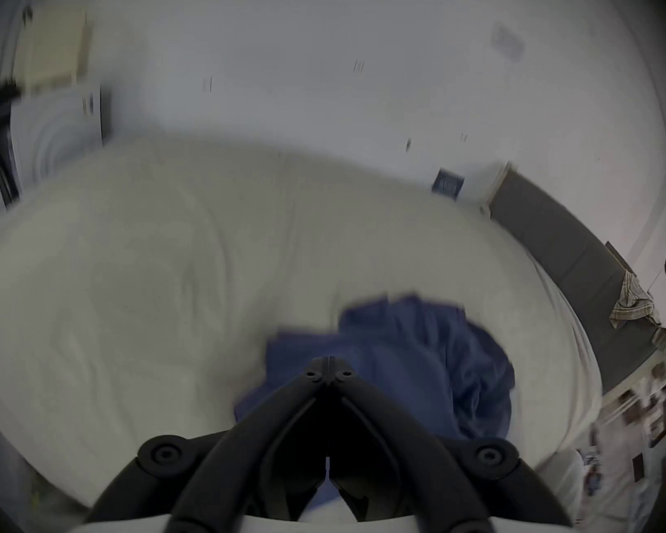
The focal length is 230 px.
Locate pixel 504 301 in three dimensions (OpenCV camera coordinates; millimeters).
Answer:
(471, 100, 529)

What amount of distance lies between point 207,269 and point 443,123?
45.88 inches

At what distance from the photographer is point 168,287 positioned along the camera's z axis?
0.296 metres

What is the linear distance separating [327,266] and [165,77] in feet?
3.863

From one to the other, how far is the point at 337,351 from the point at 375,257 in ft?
0.876

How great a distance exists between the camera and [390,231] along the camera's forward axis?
61.2 centimetres

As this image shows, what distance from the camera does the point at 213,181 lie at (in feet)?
1.790

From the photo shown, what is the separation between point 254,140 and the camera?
934 millimetres

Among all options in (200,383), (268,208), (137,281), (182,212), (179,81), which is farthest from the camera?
(179,81)

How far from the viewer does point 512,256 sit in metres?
0.747

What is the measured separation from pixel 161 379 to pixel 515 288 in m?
0.867

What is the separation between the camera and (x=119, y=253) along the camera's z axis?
298 millimetres

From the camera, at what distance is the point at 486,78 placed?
0.729 meters

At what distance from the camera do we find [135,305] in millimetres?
255

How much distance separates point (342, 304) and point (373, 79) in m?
0.963

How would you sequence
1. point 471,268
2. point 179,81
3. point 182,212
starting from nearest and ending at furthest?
point 182,212, point 471,268, point 179,81

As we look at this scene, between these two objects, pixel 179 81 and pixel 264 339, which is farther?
pixel 179 81

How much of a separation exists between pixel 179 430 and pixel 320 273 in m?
0.325

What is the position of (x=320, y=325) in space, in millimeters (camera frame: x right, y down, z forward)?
(-18, 87, 341)

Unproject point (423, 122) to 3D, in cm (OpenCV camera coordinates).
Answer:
(43.3, -67.5, 91.1)

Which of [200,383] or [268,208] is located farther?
[268,208]

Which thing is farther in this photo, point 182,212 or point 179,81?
point 179,81

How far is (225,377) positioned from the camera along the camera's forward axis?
24.2cm
